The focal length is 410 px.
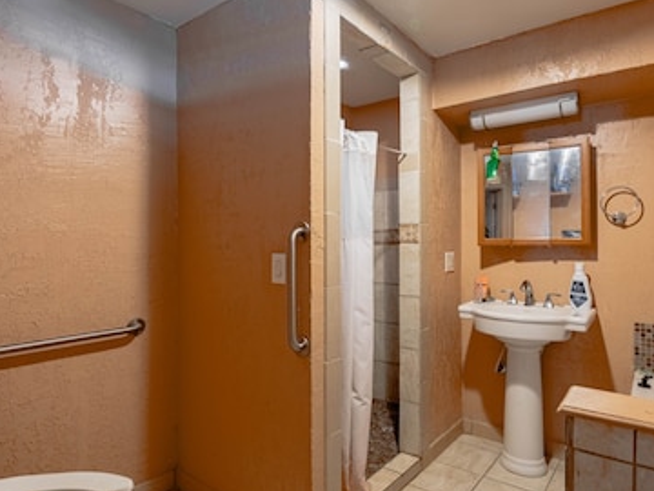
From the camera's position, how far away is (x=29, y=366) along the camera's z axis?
1.75 m

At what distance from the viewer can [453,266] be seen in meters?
2.52

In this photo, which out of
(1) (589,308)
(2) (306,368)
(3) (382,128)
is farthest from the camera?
(3) (382,128)

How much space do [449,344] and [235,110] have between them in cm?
177

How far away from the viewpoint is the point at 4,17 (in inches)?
68.3

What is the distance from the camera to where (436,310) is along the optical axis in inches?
91.7

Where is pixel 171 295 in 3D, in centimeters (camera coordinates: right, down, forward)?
(-77, 27, 218)

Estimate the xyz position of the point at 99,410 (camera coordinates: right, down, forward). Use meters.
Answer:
(-1.00, 0.74, 1.91)

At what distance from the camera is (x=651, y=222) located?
6.46ft

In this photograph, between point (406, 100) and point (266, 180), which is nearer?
point (266, 180)

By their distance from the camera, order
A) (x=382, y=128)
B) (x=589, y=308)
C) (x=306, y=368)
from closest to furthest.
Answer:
(x=306, y=368)
(x=589, y=308)
(x=382, y=128)

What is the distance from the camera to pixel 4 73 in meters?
1.73

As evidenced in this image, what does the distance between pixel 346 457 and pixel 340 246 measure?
0.99 m

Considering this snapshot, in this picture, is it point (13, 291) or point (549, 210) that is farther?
point (549, 210)

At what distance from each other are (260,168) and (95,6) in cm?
105

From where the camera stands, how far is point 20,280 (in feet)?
5.73

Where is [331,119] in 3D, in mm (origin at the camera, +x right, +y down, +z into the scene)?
(38, -495, 1649)

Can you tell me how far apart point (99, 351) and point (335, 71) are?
1595 millimetres

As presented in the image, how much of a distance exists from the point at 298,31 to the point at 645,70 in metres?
1.55

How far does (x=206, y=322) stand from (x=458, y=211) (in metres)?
1.66

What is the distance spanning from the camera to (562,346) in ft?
7.27

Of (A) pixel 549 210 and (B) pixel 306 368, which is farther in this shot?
(A) pixel 549 210

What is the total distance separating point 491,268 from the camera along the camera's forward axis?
2.48 meters
